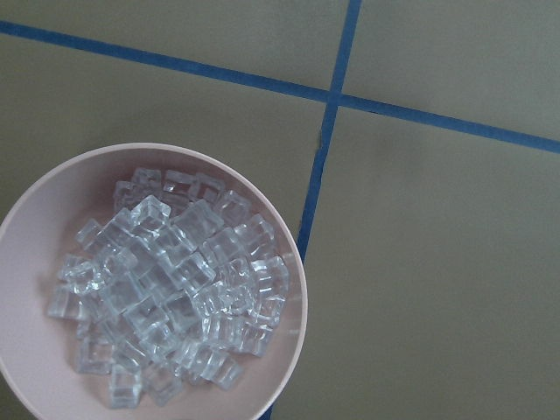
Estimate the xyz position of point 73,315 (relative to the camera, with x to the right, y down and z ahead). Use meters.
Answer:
(-0.153, 0.079, 0.297)

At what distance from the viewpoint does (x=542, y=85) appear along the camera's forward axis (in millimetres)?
341

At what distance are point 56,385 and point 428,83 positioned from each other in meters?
0.364

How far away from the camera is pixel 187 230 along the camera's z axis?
28.7 cm

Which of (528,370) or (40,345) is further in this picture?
(528,370)

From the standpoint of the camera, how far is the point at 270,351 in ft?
0.967

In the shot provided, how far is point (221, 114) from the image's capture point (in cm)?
33.8

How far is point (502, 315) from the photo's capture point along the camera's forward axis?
35.3 centimetres

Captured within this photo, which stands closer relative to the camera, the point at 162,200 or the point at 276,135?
the point at 162,200

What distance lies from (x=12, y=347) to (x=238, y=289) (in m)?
0.150

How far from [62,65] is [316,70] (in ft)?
0.690

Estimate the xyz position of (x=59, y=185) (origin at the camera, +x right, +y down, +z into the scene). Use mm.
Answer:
(-141, -15, 258)

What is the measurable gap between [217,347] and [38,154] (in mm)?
219

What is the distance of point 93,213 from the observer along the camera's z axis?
307 mm

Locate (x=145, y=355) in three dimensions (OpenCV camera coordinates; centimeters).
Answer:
(-10.0, 10.8, 29.8)

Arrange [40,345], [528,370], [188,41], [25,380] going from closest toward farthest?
[25,380]
[40,345]
[188,41]
[528,370]

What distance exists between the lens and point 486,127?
34.2 centimetres

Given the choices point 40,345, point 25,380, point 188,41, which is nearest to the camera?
point 25,380

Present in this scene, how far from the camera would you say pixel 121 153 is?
0.831 ft

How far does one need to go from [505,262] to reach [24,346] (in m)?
0.377

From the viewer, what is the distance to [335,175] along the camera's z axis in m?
0.343

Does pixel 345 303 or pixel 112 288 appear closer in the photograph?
pixel 112 288

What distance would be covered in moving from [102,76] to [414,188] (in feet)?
0.910
